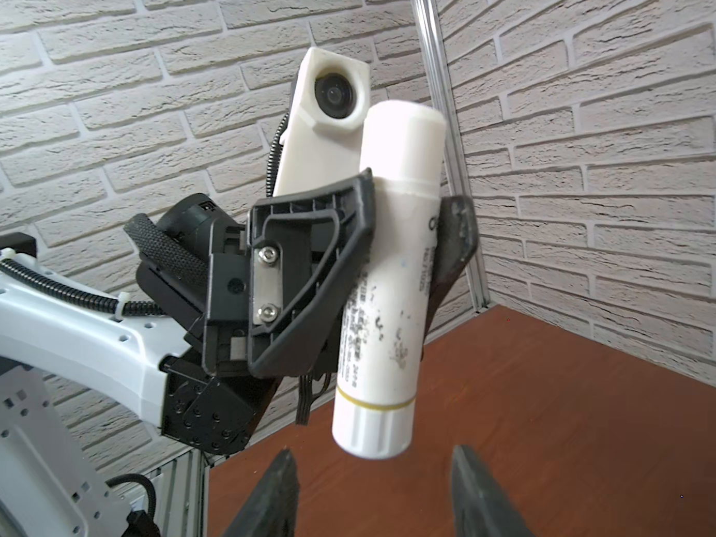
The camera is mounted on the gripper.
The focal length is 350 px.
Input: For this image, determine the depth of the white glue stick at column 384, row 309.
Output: Somewhere near 9.2 centimeters.
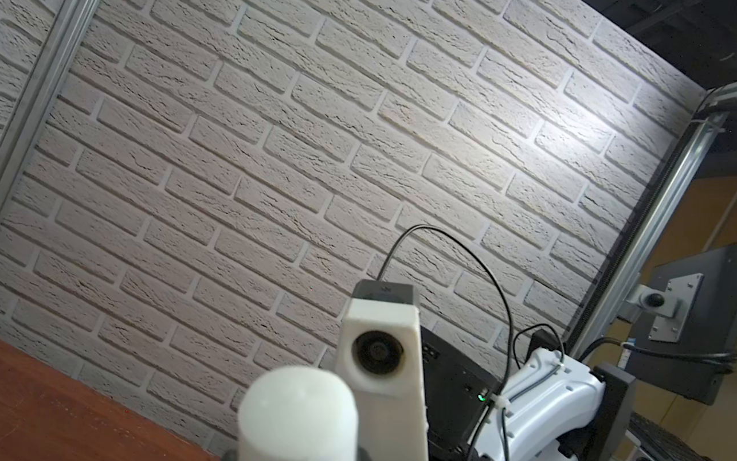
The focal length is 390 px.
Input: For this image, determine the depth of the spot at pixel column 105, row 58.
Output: Somewhere near 59.2 centimeters.
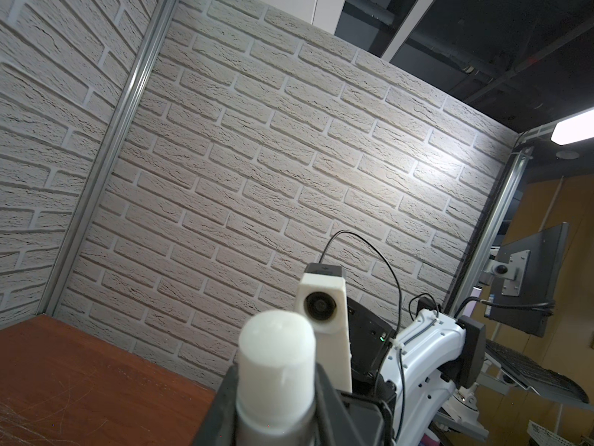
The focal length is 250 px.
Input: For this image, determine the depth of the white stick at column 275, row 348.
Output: Somewhere near 7.0 centimeters.
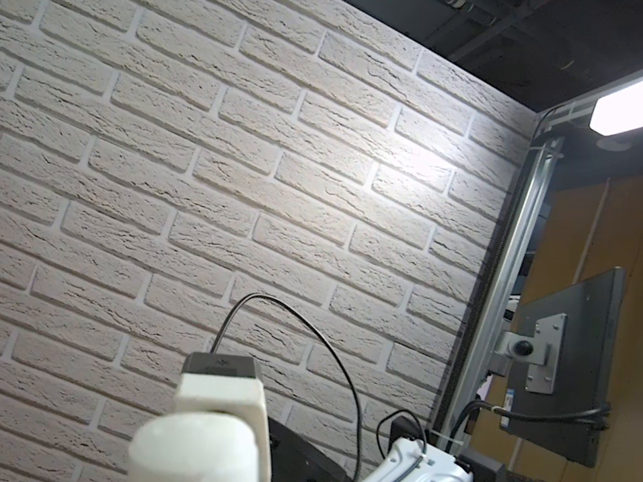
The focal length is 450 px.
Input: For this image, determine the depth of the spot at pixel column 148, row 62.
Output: Somewhere near 62.7 centimeters.
